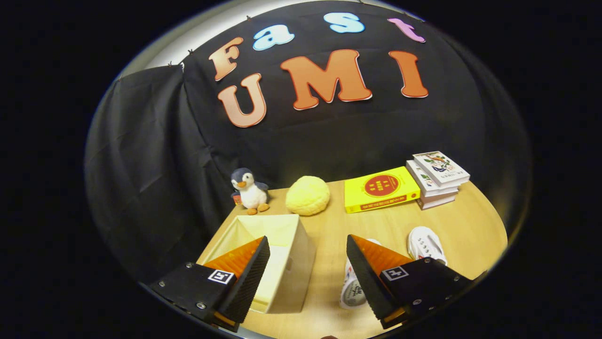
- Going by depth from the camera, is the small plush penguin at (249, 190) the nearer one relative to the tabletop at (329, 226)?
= no
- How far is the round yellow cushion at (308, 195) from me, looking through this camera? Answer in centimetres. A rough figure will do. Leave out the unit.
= 51
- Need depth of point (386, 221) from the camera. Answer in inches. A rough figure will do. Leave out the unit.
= 16
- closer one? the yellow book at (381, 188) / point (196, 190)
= yellow book at (381, 188)
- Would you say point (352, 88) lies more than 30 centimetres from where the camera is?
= yes
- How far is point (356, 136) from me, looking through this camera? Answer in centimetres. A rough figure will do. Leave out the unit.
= 66
